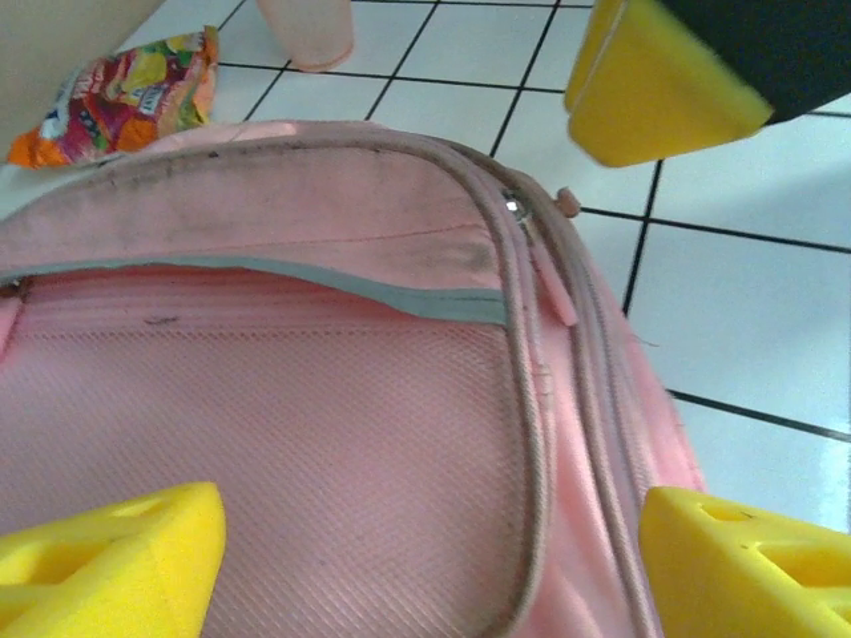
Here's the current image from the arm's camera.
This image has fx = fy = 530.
Question: For the quickest grab of the packet at (121,100), should the gripper parked at the left or right edge of the picture be used?
Options: right | left
Answer: left

Question: If this photo were rotated 90 degrees clockwise, would the packet at (121,100) be above or below the cup?
Options: below | above
Answer: above

Question: Counting everything to the gripper's right as seen by the camera, is the cup one of the things counted?
Options: yes | no
Answer: no

